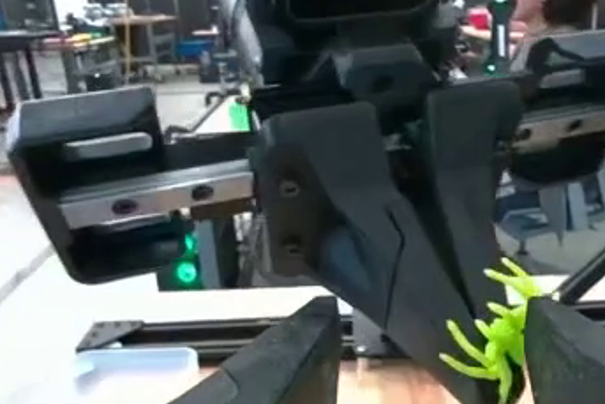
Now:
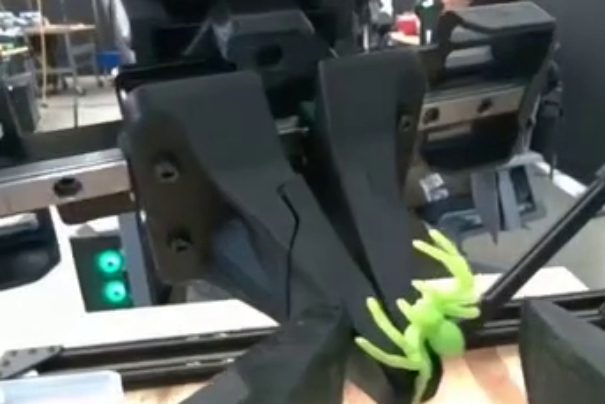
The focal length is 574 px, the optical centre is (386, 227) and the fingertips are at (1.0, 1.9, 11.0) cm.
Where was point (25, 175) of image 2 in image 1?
[170, 182]
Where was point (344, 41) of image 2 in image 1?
[446, 64]
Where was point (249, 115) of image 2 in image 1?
[363, 142]
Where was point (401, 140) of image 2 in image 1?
[496, 165]
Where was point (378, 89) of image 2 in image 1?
[479, 120]
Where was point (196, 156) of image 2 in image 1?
[317, 176]
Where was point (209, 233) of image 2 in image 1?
[317, 239]
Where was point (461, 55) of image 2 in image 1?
[554, 77]
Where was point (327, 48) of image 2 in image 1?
[430, 72]
